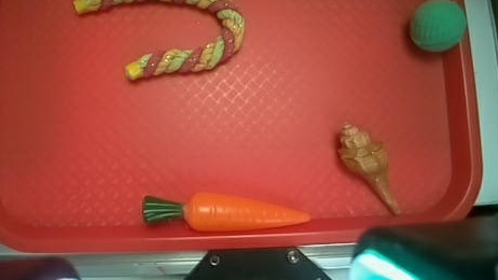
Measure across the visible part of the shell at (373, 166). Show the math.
Actual size ≈ 2.5 cm
Edge pixels: (363, 178), (386, 154)
Size in the image = √((386 - 363)² + (178 - 154)²) = 33 px
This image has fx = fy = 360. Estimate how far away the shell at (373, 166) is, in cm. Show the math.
Depth = focal length × actual size / size in the image = 360 × 2.5 / 33 = 27.3 cm
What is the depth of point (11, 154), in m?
0.284
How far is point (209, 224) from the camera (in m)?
0.269
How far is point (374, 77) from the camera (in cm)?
29.4
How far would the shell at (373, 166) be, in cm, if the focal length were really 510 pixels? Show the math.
Depth = focal length × actual size / size in the image = 510 × 2.5 / 33 = 38.6 cm
